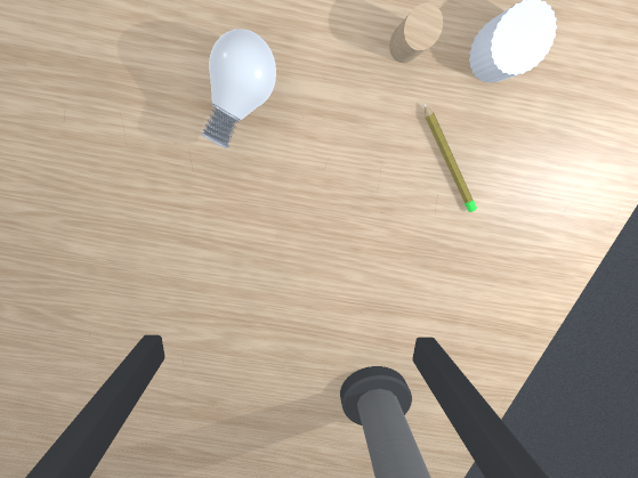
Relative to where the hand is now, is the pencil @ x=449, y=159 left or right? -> right
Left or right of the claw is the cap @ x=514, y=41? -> right
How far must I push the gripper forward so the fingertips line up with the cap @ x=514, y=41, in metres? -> 0.176 metres
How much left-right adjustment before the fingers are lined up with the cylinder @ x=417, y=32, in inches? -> right by 3.7 inches
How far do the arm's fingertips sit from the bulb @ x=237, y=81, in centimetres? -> 20.2 centimetres
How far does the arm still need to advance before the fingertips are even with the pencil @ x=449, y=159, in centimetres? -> 20.1 centimetres
